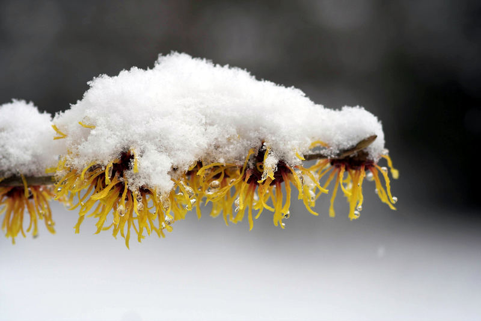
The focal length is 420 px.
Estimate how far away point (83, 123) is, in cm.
12.6
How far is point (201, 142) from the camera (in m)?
0.126
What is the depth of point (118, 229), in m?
0.125
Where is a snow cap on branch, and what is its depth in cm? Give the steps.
Location: (202, 120)
Opposite edges: (56, 120), (378, 122)
Apparent span = √((378 − 56)² + (122 − 120)²) = 322 px
True span ≈ 10.3 cm
Distance from the camera = focal length × true span ÷ apparent span = 420 × 10.3 ÷ 322 = 13.4 cm
